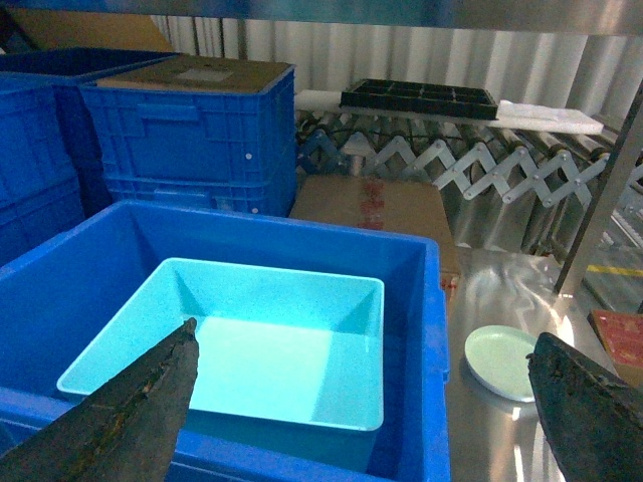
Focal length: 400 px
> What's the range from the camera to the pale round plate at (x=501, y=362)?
Approx. 84.0 cm
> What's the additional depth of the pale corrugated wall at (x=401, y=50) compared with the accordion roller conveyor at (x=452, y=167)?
Approx. 48.9 cm
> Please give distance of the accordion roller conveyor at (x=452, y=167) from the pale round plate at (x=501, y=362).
Approx. 56.9 cm
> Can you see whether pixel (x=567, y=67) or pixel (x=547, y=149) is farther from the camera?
Pixel (x=567, y=67)
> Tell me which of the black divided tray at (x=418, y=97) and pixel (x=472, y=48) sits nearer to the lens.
The black divided tray at (x=418, y=97)
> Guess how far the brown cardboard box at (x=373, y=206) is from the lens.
Approx. 101.6 cm
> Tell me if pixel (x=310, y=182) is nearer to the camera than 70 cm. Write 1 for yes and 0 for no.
0
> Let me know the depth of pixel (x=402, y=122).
Approx. 125.0 cm
